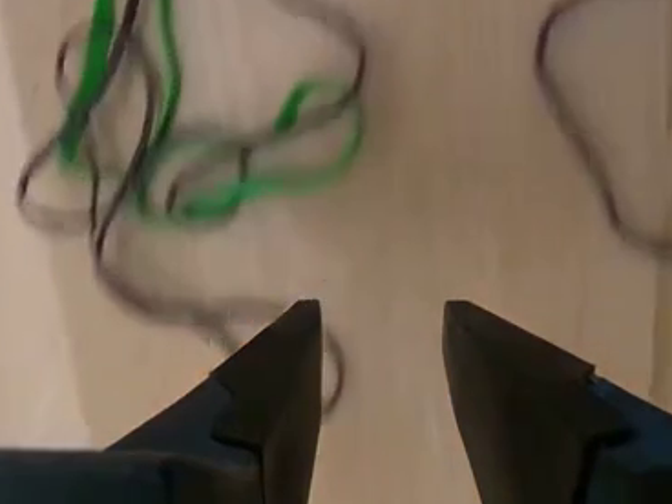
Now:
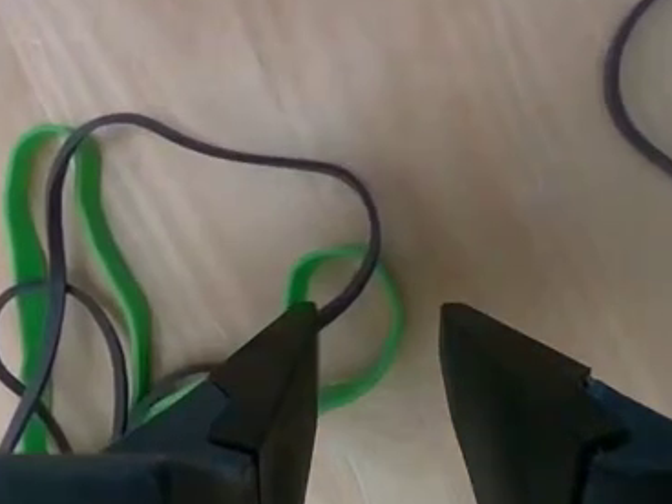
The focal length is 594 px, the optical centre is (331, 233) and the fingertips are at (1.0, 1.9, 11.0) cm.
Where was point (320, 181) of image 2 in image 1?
[332, 31]
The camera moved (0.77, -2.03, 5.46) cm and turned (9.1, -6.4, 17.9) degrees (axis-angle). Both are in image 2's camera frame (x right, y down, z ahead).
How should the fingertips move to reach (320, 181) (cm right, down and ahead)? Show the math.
Match in image 1: (332, 31)
Lens distortion: small
Corrected for the turn = (332, 31) rotated by (-9.1, 6.4, -17.9) degrees = (351, 129)
Shift in y = 129 - 181 = -52 px
Pixels from centre = 129 - 233 = -104 px
Depth = (focal length * move down - pixels from centre * move ahead) / shift = (594 * (-2.03) - (-104) * 5.46) / (-52) = (-1205.82 - (-567.84)) / (-52) = -637.98 / (-52) = 12.3 cm
Right of the camera = (x - centre x) * depth / focal length = (320 - 331) * 12.3 / 594 = -0.2 cm
Down from the camera = (y - centre y) * depth / focal length = (181 - 233) * 12.3 / 594 = -1.1 cm
From the fingertips = (right, down, depth) - fingertips = (-0.2, -1.1, 12.3) - (1.0, 1.9, 11.0) = (-1.2, -3.0, 1.3) cm
Between the fingers? no
